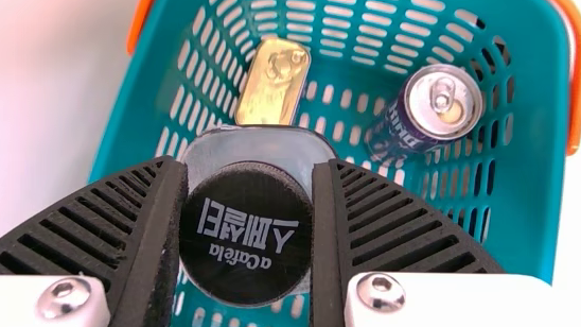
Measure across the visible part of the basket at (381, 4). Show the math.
Physical size ~ 26.6 cm
Edges: (132, 30), (580, 131)
Size in the image = sqrt((580 - 132)**2 + (131 - 30)**2) = 459 px
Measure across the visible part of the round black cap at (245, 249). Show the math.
Physical size ~ 3.8 cm
Edges: (245, 162), (245, 305)
Size in the image = 305 - 162 = 143 px
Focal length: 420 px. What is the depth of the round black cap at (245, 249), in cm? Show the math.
Distance from the camera = focal length * physical size / size in the image = 420 * 3.8 / 143 = 11.2 cm
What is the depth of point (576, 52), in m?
0.243
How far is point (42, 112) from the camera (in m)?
0.347
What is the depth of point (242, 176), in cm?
11.0
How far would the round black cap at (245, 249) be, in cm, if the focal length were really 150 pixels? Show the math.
Distance from the camera = focal length * physical size / size in the image = 150 * 3.8 / 143 = 4.0 cm
